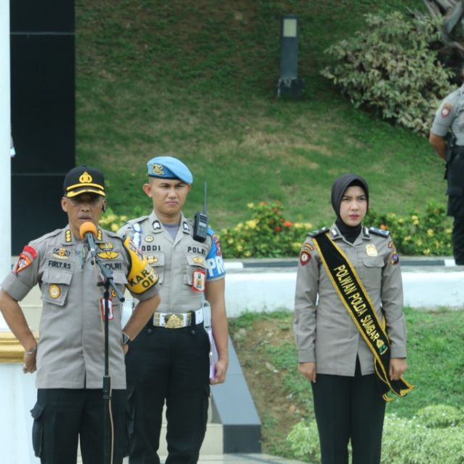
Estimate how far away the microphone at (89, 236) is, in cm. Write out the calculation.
Edges: (92, 222), (89, 252)
Real size across the view ≈ 12.2 cm
Size in the image = √((92 - 89)² + (252 - 222)²) = 30 px
Focal length ≈ 3160 px
Depth = focal length · real size / size in the image = 3160 · 12.2 / 30 = 1285.1 cm
